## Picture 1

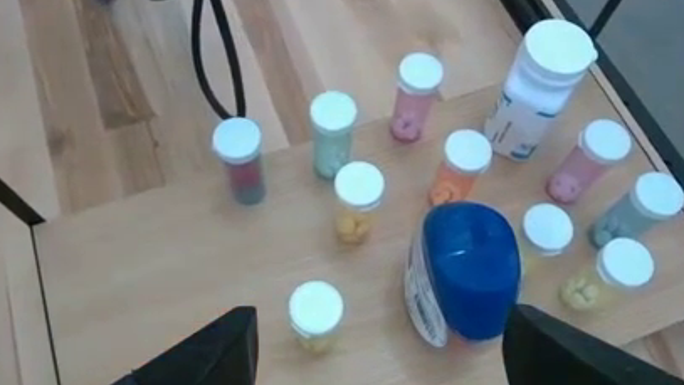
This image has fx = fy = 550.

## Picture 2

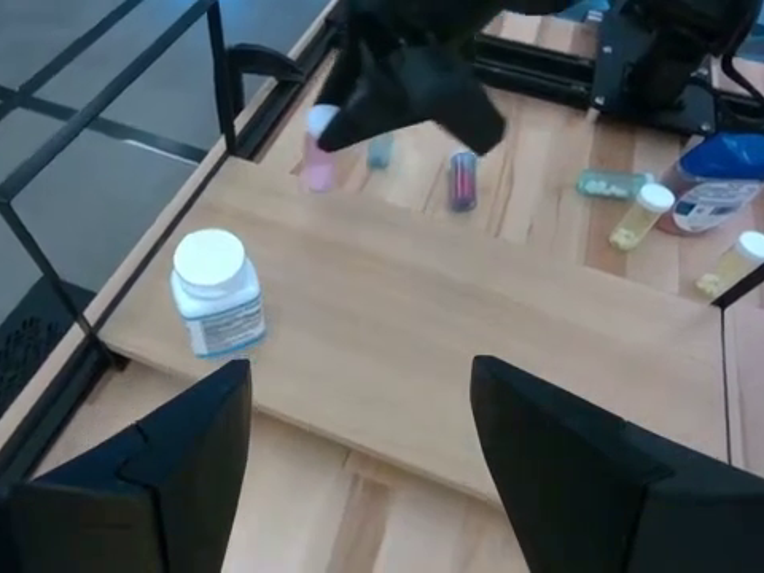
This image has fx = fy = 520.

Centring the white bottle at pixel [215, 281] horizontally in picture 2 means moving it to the right.
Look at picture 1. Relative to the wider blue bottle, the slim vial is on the left in the image.
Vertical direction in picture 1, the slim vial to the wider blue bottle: down.
